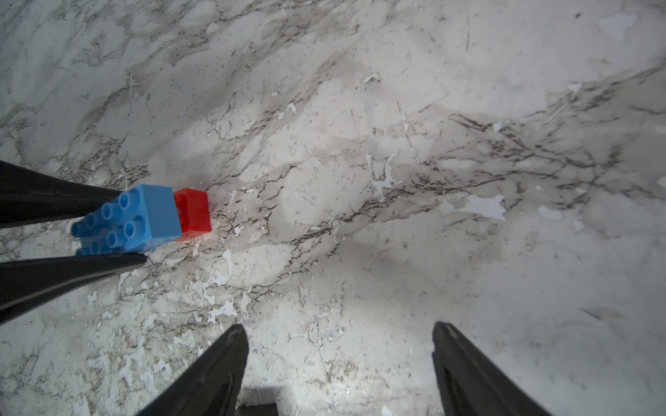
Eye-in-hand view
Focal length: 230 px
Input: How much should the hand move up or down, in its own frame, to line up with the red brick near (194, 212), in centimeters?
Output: 0.7 cm up
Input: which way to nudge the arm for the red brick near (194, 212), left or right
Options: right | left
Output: left
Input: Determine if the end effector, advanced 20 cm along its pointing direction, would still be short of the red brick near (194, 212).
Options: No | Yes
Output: No
